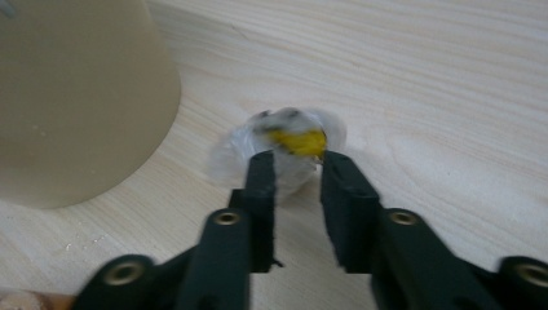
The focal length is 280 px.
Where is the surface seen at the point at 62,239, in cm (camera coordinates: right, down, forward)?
(-11.1, 4.5, 14.7)

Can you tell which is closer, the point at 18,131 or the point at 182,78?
the point at 18,131

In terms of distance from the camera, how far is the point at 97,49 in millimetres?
114

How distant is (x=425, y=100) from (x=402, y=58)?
34mm

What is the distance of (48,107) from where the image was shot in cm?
10.8

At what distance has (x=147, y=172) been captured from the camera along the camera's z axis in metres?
0.16

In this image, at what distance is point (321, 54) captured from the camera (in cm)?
18.4

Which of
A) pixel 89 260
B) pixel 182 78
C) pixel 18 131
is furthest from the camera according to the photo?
pixel 182 78

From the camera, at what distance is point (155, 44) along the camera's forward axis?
0.498 feet

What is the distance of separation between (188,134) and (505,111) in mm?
175

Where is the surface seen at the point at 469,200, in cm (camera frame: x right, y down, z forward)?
(9.0, 2.1, 12.8)

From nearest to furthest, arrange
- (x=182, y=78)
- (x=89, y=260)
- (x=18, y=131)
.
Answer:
(x=18, y=131), (x=89, y=260), (x=182, y=78)

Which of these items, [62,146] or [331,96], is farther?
[331,96]

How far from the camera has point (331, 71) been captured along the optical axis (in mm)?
176

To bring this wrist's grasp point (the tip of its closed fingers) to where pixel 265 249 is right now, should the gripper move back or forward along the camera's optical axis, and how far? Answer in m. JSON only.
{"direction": "back", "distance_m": 0.036}

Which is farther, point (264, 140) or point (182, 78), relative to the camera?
point (182, 78)

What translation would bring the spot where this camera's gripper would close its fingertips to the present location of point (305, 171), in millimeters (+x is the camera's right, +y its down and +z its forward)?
(4, 0, 1)

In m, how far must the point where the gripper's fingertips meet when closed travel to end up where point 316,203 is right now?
0.03

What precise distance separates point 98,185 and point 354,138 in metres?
0.14

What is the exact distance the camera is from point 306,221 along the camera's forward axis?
0.13m

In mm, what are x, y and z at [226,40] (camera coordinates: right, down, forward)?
(-34, -83, 204)

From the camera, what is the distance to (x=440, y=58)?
169 mm

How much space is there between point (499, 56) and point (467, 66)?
0.02m

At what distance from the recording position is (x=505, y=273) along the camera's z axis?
0.180 ft

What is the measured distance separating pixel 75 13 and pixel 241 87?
0.309 ft

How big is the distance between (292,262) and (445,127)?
106 millimetres

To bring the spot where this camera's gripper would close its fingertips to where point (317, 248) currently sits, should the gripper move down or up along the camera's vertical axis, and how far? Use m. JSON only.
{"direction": "down", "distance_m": 0.036}
